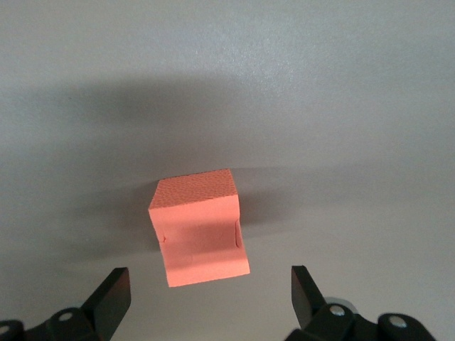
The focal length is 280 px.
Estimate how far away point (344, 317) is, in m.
0.099
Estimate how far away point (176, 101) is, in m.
0.207
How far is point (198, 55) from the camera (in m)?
0.199
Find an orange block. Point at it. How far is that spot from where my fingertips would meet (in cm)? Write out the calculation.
Where the fingertips would meet: pixel (211, 271), depth ≈ 16.4 cm
Orange block: pixel (200, 228), depth ≈ 18.5 cm
Forward = object depth − fingertip depth = 18.5 − 16.4 = 2.1 cm
Right of the fingertips ≈ -0.9 cm
Down from the fingertips ≈ -2.2 cm
Total distance = √(forward² + right² + down²) = √(2.1² + (-0.9)² + (-2.2)²) = 3.2 cm
